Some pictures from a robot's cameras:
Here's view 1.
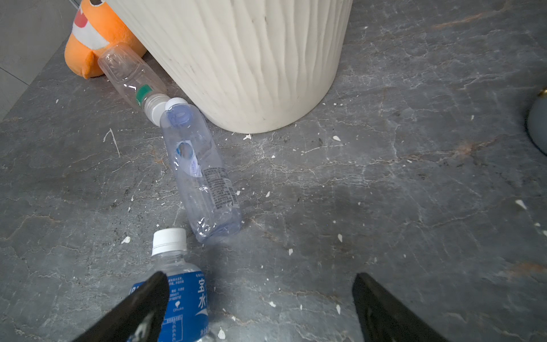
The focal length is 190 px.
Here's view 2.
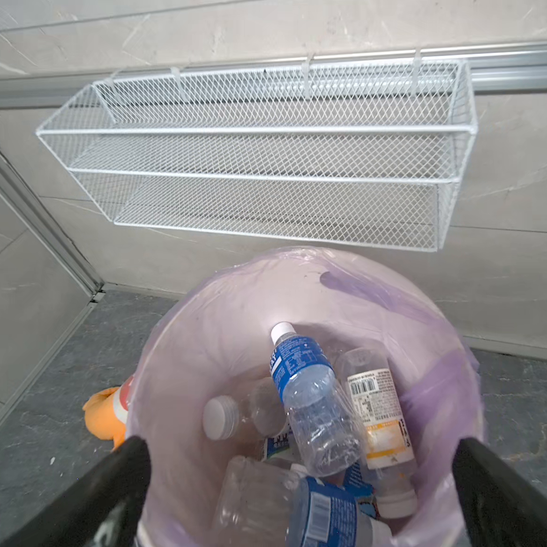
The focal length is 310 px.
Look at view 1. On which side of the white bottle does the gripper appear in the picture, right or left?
right
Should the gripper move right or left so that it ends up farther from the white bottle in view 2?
left
